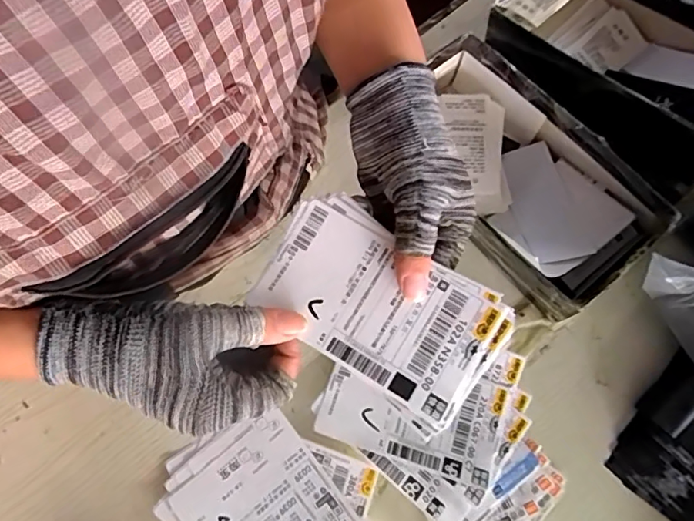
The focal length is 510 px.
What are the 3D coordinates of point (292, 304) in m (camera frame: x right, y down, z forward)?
(-0.032, 0.026, 0.301)

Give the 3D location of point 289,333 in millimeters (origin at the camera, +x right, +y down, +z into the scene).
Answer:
(-32, 41, 289)

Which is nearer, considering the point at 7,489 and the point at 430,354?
the point at 430,354

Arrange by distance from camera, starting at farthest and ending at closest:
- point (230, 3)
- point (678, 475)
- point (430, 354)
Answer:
point (678, 475)
point (430, 354)
point (230, 3)

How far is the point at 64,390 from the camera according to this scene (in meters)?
0.39

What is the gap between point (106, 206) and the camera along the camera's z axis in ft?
0.77

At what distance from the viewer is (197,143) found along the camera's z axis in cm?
25.0

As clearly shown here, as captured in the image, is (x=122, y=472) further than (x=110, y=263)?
Yes

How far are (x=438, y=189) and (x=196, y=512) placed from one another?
0.902 feet

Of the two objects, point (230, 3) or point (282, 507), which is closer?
point (230, 3)

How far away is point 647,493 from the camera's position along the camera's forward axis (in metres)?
0.36

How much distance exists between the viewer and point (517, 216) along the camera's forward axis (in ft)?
1.35

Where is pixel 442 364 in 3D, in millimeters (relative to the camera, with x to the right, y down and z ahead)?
(54, 59, 290)

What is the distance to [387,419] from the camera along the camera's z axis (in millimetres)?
373

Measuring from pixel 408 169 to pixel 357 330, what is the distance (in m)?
0.10

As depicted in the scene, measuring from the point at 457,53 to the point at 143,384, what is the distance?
0.35 metres

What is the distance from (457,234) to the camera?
0.30 m

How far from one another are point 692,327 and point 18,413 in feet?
1.59

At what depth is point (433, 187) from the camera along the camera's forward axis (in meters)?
0.28

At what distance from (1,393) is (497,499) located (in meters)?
0.37

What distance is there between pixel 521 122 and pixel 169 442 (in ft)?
1.22

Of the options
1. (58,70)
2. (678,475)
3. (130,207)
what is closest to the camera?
(58,70)

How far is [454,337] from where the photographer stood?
0.29 metres
